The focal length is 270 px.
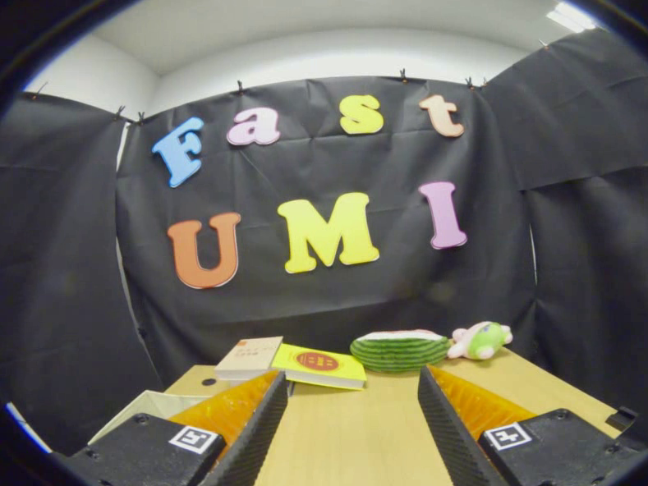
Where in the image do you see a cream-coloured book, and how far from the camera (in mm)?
(250,356), 732 mm

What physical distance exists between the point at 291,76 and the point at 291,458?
5.787 feet

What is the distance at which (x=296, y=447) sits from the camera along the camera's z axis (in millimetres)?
403

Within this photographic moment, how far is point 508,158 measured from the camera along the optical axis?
3.380 ft

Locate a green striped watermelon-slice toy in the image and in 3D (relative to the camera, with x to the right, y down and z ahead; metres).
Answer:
[398,350], at (0.204, 0.340, 0.666)

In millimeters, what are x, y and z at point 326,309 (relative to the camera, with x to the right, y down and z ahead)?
(7, 289, 990)

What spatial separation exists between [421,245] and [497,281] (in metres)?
0.40

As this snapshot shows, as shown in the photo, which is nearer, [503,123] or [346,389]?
[346,389]

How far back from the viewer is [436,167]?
1069mm

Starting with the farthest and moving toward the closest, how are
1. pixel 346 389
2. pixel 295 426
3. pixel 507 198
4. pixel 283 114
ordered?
pixel 283 114
pixel 507 198
pixel 346 389
pixel 295 426

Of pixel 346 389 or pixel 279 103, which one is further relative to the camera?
pixel 279 103

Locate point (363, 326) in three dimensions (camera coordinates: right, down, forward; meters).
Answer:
(0.148, 0.364, 0.976)

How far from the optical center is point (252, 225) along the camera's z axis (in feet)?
3.48

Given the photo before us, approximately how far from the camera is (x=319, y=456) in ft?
1.19

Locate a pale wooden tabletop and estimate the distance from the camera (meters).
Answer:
(349, 459), 0.345 meters

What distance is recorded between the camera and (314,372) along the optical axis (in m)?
0.64

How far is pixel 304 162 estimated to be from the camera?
3.614ft

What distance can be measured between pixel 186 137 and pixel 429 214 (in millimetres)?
1227

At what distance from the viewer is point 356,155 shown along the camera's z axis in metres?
1.10

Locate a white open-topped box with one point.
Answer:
[140, 407]

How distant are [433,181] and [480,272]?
1.596 ft
